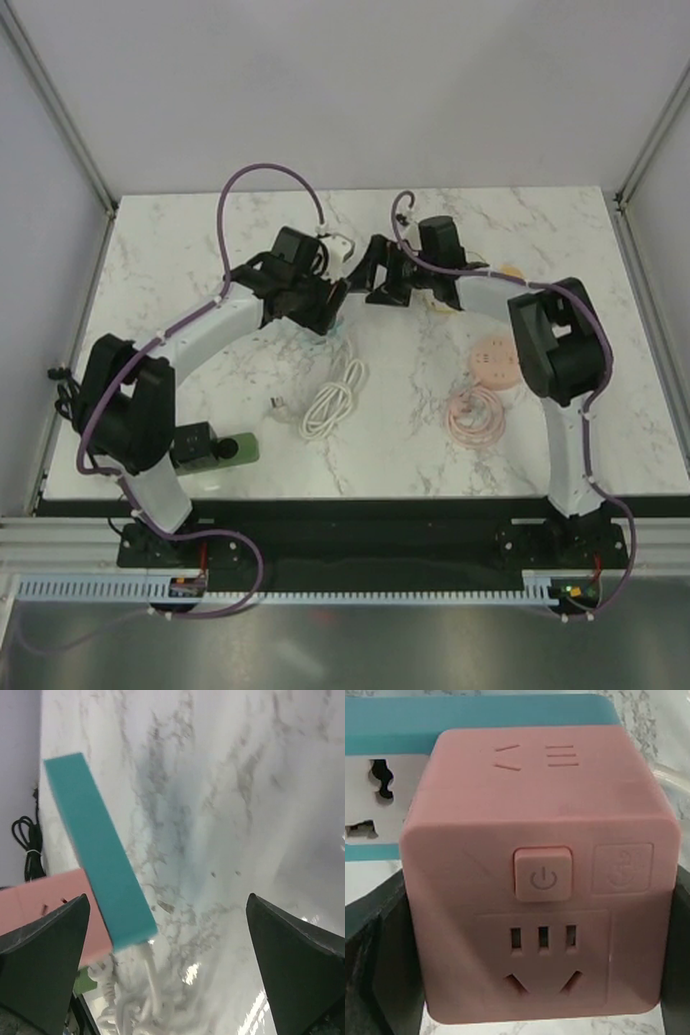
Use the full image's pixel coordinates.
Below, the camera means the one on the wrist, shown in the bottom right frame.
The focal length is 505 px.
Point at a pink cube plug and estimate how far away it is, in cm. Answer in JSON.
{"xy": [540, 876], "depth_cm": 10.5}
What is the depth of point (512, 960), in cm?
11.5
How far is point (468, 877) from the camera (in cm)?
10.5
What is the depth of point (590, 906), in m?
0.110
